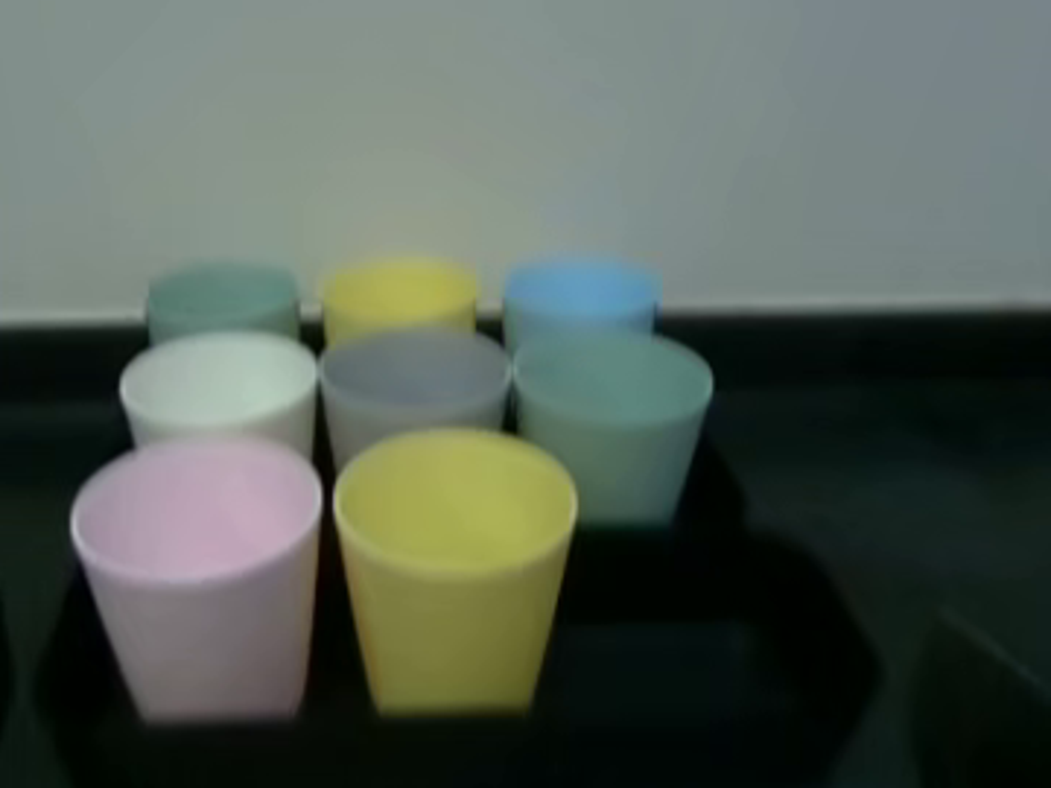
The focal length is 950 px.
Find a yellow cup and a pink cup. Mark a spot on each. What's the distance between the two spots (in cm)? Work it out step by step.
Yellow cup: at (451, 500), depth ≈ 32.3 cm
Pink cup: at (199, 512), depth ≈ 31.4 cm
Gap in the image plane ≈ 8.4 cm
Depth gap = 32.3 − 31.4 = 0.9 cm
Total distance = √(gap in the image plane² + depth gap²) = √(8.4² + 0.9²) = 8.4 cm
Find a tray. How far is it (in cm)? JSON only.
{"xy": [710, 663], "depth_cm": 34.6}
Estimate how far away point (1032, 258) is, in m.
0.53
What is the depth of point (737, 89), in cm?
47.8
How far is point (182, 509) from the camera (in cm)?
31.2
